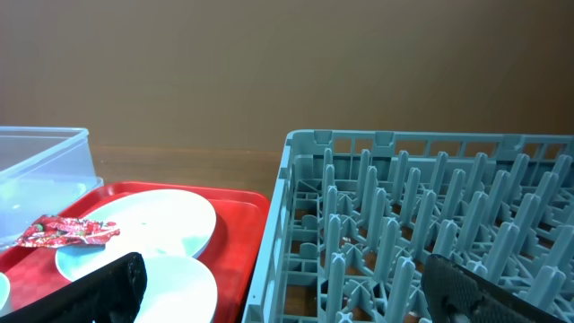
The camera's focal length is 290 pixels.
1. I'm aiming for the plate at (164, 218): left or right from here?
left
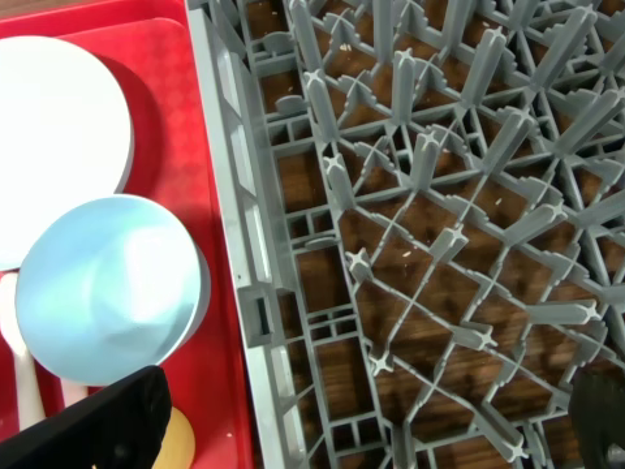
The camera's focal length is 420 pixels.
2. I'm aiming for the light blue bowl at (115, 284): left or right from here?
left
